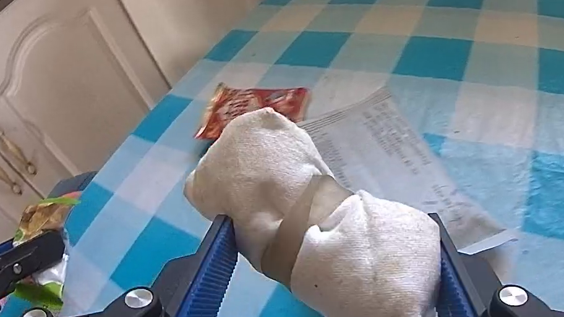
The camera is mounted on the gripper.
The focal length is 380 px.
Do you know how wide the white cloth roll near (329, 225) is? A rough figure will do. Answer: ~34 millimeters
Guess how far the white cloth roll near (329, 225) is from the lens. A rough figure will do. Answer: ~102 millimeters
